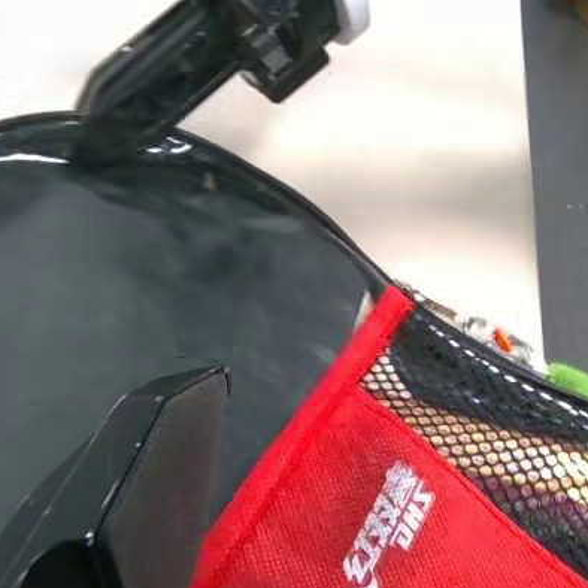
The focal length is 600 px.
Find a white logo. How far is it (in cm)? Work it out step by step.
Position in the image: (400, 506)
Edges: (364, 522), (411, 545)
Size in the image = sqrt((411 - 364)^2 + (545 - 522)^2) = 52 px
Actual size ≈ 1.5 cm
Distance = focal length * actual size / size in the image = 600 * 1.5 / 52 = 17.3 cm
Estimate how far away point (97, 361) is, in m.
0.19
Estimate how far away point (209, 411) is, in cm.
9.4
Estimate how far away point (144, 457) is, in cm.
6.8
